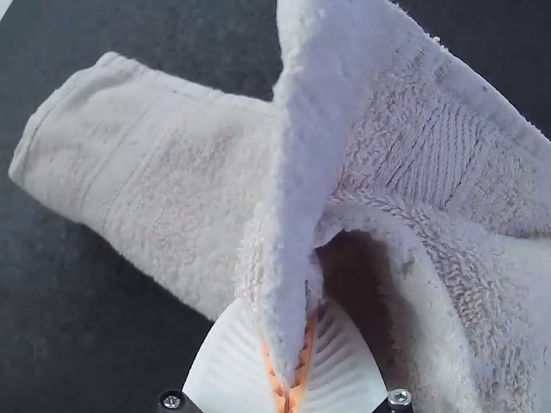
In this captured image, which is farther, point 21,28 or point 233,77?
point 21,28

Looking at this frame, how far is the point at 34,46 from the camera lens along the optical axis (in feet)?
1.208

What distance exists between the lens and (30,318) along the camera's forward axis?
28.8cm

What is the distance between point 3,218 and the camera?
0.325 metres

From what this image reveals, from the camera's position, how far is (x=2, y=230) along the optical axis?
0.323 metres

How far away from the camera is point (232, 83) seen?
281mm

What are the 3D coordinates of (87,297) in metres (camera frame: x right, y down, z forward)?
(-0.121, 0.050, 0.269)

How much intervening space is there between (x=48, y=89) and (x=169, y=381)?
25.6cm

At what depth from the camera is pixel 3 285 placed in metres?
0.309

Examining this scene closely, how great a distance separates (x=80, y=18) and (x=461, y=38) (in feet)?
1.058

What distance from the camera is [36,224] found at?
0.302 m

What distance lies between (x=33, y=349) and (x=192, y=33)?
24.9 centimetres

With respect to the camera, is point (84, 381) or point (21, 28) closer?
point (84, 381)

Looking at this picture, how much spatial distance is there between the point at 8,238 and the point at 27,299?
5.9 centimetres

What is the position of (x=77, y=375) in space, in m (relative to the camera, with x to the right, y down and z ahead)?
(-0.130, 0.101, 0.260)

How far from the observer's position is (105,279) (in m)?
0.266

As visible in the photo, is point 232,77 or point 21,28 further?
point 21,28

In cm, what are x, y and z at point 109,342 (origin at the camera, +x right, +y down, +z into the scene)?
(-10.1, 7.4, 25.5)

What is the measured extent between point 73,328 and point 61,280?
0.034 m

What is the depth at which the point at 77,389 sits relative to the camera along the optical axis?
0.258 metres

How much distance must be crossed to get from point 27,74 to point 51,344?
248 millimetres
